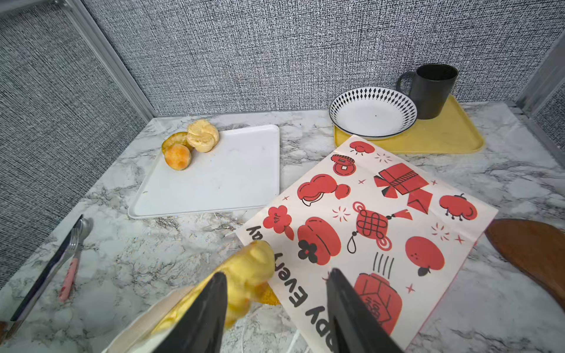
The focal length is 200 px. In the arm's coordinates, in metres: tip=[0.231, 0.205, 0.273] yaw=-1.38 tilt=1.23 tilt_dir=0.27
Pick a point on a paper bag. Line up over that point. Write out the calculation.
Paper bag: pixel (381, 214)
Going straight down, the gripper lands at: (304, 331)
Offset right in the image ≈ 0.114 m
Offset up in the image ≈ 0.116 m
Image right, in the arm's axes = (cos(yaw), sin(yaw)) = (cos(-1.38), sin(-1.38)) = (0.190, -0.982)
Image up, in the arm's axes = (-sin(yaw), cos(yaw)) = (0.982, 0.190)
Move = offset right × image right + offset up × image up = 0.114 × (0.190, -0.982) + 0.116 × (0.982, 0.190) = (0.136, -0.090) m
Goal = tip + move = (0.231, 0.205) + (0.136, -0.090) = (0.367, 0.115) m
Distance to move = √(0.136² + (-0.090)²) = 0.163 m
Lined up before moving (within 0.02 m)? 0.163 ≥ 0.02, so no
